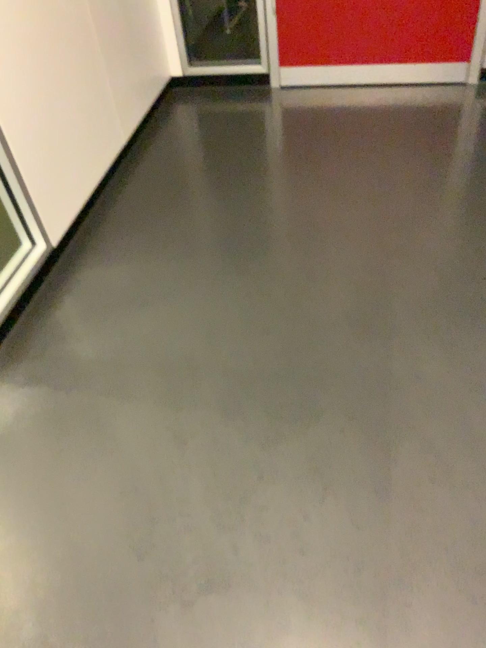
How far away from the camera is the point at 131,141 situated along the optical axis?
2588mm

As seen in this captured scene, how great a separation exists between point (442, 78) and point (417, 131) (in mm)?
472

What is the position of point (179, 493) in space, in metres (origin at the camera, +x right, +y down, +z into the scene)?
(-0.15, 0.42, 1.31)

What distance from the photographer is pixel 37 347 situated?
171 centimetres

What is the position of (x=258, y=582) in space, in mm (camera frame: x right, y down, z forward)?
(34, 558, 1147)

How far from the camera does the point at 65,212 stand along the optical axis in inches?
81.1

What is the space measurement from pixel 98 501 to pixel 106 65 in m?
1.81

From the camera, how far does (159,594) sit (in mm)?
1148

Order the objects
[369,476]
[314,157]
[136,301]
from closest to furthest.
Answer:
[369,476], [136,301], [314,157]

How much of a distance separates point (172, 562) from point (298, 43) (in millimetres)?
2524

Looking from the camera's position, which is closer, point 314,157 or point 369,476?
point 369,476

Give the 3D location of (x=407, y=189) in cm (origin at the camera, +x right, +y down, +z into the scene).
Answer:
(64, -49, 211)

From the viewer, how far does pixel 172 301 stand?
1.79 metres

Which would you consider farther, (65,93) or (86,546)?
(65,93)

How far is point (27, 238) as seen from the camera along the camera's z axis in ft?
6.15

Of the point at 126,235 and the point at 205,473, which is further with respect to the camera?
the point at 126,235

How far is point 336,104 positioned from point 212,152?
0.73m

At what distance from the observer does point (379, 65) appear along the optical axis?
2734mm

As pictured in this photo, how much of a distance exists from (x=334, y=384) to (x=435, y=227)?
2.60 feet

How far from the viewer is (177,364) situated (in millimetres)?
1597

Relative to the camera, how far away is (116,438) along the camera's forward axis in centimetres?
144

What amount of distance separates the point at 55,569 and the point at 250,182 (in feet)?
5.27

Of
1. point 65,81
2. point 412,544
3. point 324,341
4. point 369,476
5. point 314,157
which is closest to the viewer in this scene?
point 412,544
